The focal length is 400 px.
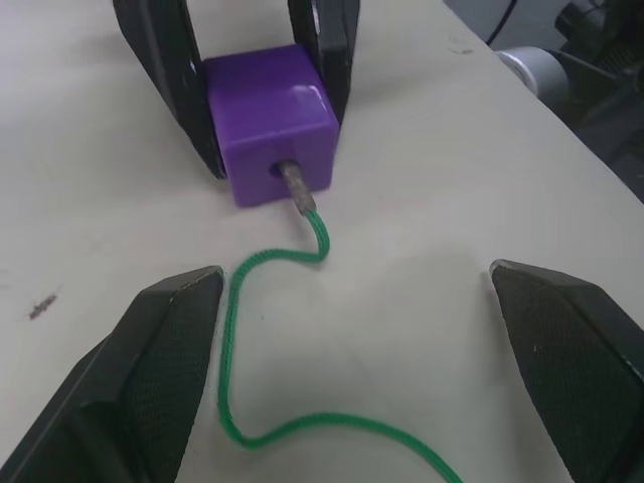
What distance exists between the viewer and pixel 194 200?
0.114m

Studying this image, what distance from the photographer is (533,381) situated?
0.266 ft

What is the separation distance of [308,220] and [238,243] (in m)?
0.021

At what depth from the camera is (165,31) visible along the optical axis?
8.9cm

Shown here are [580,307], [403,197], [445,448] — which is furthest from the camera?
[403,197]

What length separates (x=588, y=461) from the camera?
0.217ft

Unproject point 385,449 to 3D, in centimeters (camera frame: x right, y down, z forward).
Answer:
(1.4, 4.6, 8.7)

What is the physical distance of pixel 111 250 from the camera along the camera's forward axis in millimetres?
107

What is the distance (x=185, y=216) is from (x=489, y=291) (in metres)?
0.085

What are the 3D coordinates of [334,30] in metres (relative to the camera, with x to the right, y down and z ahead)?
(0.003, -0.052, 0.098)

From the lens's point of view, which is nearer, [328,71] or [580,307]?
[580,307]

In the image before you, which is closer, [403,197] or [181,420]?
[181,420]

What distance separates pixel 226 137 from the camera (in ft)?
0.297

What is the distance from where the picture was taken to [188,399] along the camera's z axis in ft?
0.248

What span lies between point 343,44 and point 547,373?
8.8cm

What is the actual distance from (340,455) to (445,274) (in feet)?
0.172

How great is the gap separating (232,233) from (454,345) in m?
0.065

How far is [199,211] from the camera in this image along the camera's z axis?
113 mm

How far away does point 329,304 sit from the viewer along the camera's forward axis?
0.336ft

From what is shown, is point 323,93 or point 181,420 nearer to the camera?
point 181,420

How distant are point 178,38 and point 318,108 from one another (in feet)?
0.117

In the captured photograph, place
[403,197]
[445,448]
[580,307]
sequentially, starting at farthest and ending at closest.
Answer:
[403,197] → [445,448] → [580,307]

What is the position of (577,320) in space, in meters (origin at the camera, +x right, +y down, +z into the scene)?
(0.044, 0.014, 0.068)
